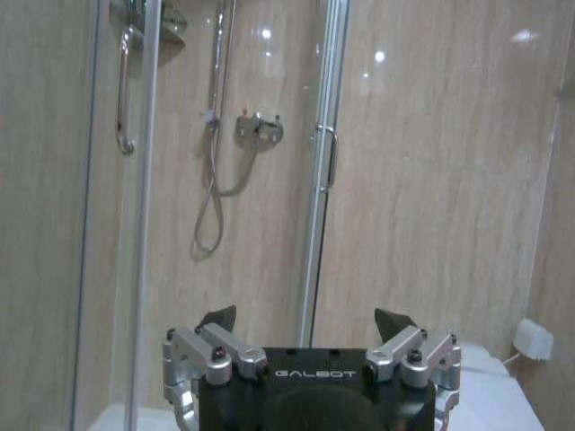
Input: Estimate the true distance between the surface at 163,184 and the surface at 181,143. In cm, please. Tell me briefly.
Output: Best guess: 16 centimetres.
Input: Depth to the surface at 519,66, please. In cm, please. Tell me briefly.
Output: Around 140 centimetres.
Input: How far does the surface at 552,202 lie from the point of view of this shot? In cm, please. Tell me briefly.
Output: The depth is 139 centimetres.
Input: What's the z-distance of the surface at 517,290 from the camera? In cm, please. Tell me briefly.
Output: I'd say 145 centimetres.
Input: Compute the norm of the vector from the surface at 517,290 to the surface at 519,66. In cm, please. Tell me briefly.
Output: About 81 centimetres.
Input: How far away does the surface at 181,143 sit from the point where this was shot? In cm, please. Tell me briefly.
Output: It's 132 centimetres away.
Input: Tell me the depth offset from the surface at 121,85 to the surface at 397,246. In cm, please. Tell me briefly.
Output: Roughly 81 centimetres farther from the camera.
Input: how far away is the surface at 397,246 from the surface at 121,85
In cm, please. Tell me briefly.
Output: 121 centimetres
